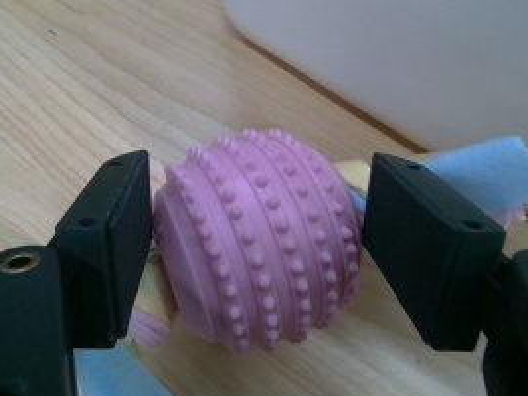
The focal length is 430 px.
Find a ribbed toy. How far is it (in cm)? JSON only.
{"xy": [258, 220], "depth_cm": 9.3}
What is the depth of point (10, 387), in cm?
4.8
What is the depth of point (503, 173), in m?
0.098
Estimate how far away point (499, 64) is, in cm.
12.6
